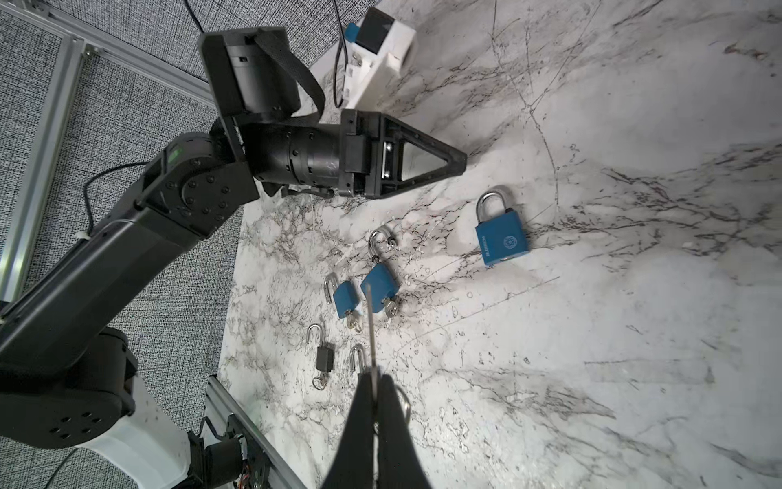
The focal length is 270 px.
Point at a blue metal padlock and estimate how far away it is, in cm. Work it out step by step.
Pixel: (501, 233)
Opposite edges: (487, 191), (507, 259)
Span in the image = √((507 − 487)² + (259 − 191)²) = 71 px
Physical span ≈ 6.6 cm
Distance = focal length × physical span / span in the image = 270 × 6.6 / 71 = 25.1 cm
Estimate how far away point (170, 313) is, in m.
0.714
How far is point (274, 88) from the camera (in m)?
0.224
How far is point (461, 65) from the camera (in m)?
0.309
